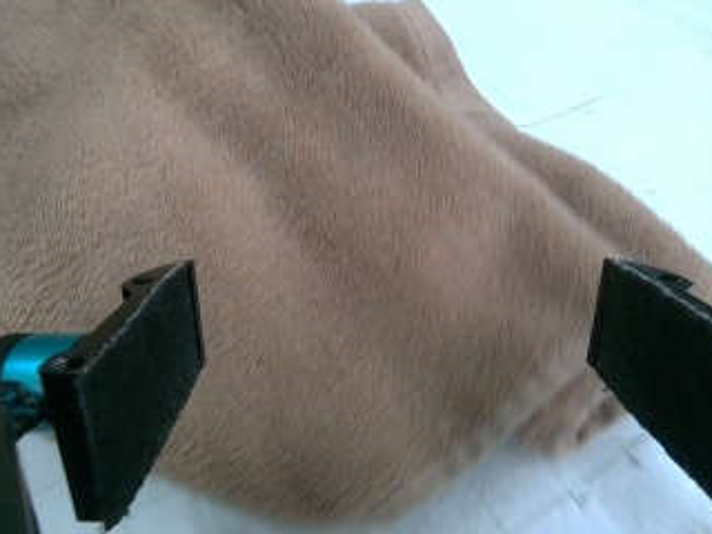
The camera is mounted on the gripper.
The distance from the camera to the surface at x=303, y=58 is 17.0 centimeters.
From where the picture was taken, the surface at x=388, y=268 is about 16.0 centimeters away.
From where the picture was taken, the surface at x=63, y=241 is about 14.1 centimeters away.
Between the surface at x=337, y=285 and the surface at x=72, y=461, the more distant from the lens is the surface at x=337, y=285.
